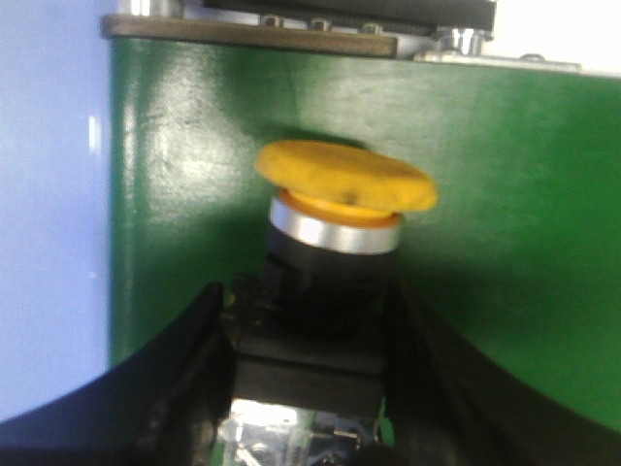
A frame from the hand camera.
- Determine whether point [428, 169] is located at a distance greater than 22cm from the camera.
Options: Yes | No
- No
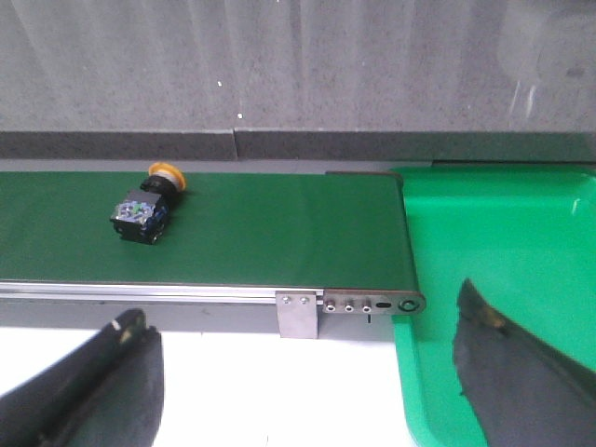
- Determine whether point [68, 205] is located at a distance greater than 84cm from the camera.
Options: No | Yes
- No
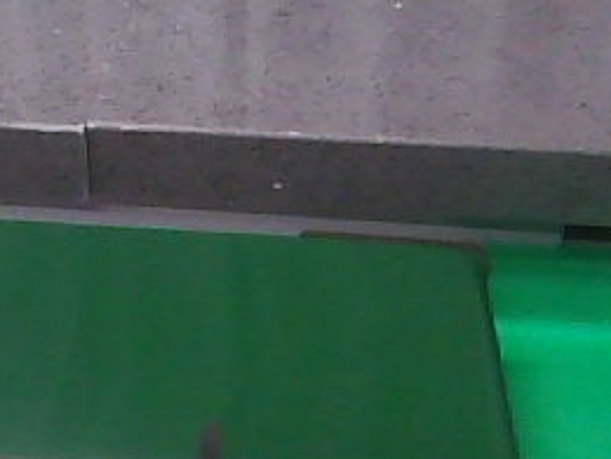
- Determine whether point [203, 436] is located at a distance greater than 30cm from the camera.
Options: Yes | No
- Yes
